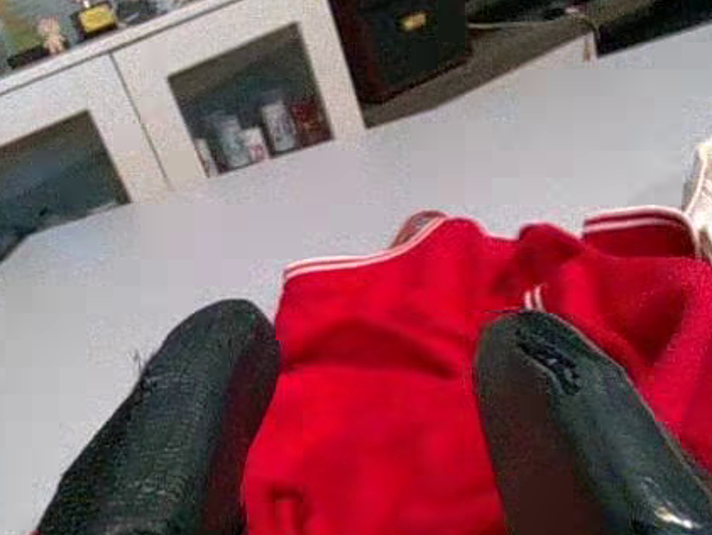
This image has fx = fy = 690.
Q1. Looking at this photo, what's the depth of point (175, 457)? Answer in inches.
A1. 2.5

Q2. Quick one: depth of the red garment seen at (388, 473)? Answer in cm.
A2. 23.6

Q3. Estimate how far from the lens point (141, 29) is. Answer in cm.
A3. 99.3

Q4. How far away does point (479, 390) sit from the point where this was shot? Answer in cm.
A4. 10.3

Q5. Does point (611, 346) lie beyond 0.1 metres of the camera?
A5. yes

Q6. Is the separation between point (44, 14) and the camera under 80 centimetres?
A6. no

